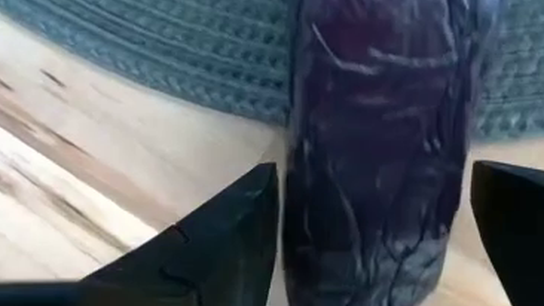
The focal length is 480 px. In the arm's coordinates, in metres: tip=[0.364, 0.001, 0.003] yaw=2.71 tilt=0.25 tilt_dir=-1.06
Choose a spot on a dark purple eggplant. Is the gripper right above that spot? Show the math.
Dark purple eggplant: pixel (391, 83)
Going straight down, the gripper lands at: (381, 180)
Gap right in the image ≈ 0.003 m
Gap up in the image ≈ 0.025 m
Image right, in the arm's axes = (cos(yaw), sin(yaw)) = (cos(2.71), sin(2.71)) = (-0.908, 0.418)
Image up, in the arm's axes = (-sin(yaw), cos(yaw)) = (-0.418, -0.908)
Move = gap right · image right + gap up · image up = 0.003 · (-0.908, 0.418) + 0.025 · (-0.418, -0.908) = (-0.013, -0.021) m
Target = tip + move = (0.364, 0.001) + (-0.013, -0.021) = (0.351, -0.020) m
Length of the move = √((-0.013)² + (-0.021)²) = 0.025 m
Lined up (within 0.02 m)? 0.025 ≥ 0.02, so no
